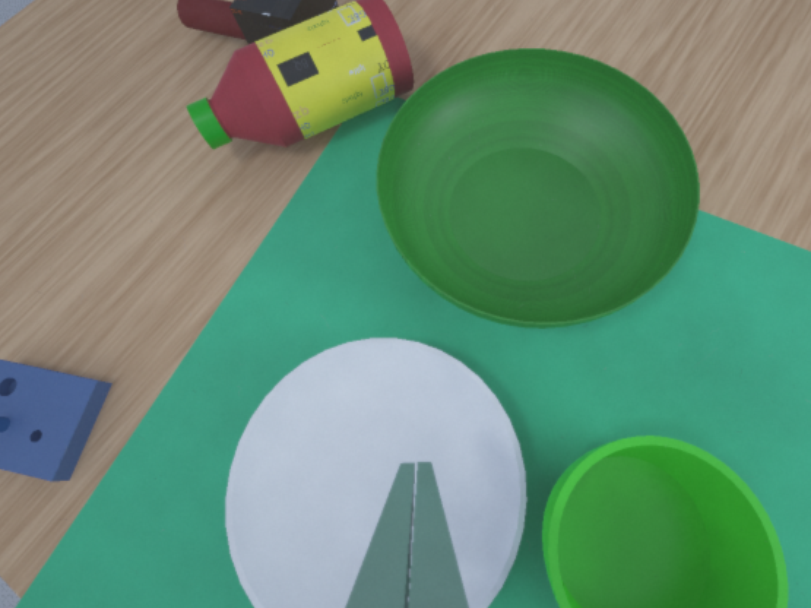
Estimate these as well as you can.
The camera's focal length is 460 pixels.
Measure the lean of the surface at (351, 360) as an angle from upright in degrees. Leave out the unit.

42

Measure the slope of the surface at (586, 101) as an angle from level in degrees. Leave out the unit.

52

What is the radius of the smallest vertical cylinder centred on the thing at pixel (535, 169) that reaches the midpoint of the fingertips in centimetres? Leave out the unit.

16.7

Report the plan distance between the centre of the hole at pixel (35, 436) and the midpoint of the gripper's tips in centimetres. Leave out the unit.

22.1

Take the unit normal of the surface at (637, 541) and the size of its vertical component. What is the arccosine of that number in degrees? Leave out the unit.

0

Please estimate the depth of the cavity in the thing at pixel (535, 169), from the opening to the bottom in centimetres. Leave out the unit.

4.7

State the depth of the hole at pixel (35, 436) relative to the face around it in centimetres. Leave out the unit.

0.7

